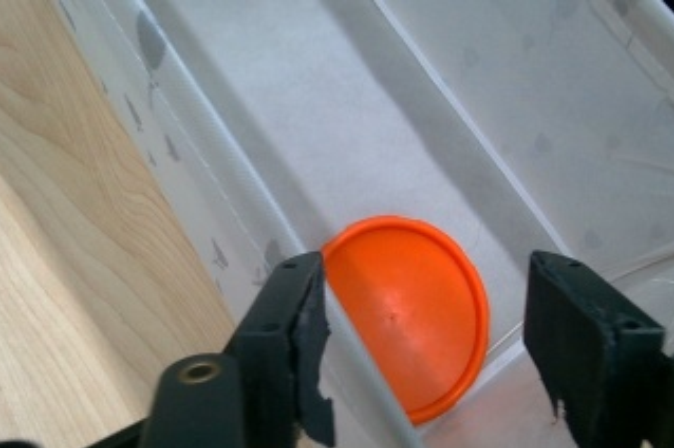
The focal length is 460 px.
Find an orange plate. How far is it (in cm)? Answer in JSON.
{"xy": [402, 277], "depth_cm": 35.7}
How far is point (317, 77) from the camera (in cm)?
40.6
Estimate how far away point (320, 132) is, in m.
0.390
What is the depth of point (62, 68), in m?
0.346
